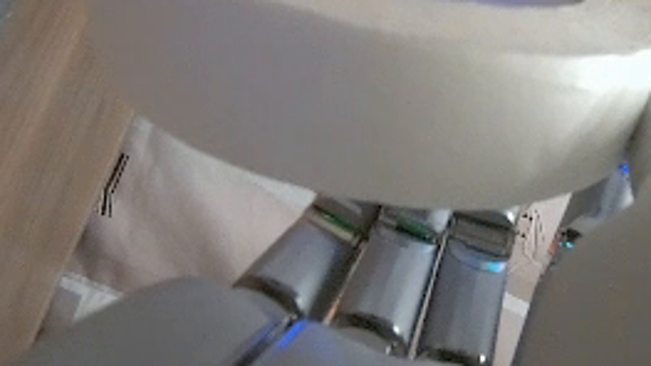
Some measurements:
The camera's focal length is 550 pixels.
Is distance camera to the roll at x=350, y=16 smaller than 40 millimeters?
no

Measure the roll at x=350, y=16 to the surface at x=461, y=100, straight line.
17 millimeters

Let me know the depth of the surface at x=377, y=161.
79 millimeters

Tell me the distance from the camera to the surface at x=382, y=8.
76 millimeters

